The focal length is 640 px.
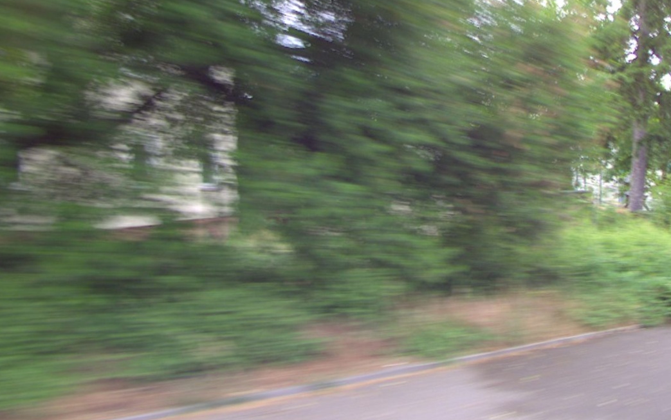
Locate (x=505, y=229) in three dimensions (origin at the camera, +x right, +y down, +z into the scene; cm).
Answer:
(203, 22, 747)

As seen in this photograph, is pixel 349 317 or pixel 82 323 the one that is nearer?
pixel 82 323

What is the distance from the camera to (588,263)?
8.86 metres

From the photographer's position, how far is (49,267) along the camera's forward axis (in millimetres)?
4414

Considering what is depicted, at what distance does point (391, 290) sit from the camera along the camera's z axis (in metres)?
6.13

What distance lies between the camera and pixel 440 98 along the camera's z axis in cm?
658

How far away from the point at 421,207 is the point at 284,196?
1.54 metres

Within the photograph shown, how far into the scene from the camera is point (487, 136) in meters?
6.97

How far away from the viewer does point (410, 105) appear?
614 cm

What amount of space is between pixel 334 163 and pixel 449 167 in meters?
1.49

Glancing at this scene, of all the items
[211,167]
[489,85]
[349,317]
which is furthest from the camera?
[489,85]

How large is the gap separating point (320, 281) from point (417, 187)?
7.65 feet

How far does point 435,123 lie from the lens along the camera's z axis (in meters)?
6.37

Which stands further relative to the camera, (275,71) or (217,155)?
(217,155)

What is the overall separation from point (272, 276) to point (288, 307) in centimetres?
32

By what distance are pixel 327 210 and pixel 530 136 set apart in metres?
2.63

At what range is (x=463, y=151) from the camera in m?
6.89

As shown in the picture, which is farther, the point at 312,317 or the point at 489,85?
the point at 489,85

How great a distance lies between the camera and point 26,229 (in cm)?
467

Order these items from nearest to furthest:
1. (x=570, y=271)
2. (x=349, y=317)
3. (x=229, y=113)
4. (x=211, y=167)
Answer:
(x=211, y=167), (x=229, y=113), (x=349, y=317), (x=570, y=271)

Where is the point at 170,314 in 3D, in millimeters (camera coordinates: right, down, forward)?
(-1238, 753, 4876)

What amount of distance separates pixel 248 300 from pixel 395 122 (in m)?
2.11

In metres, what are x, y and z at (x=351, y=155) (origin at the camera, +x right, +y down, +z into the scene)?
(0.15, -0.47, 5.72)
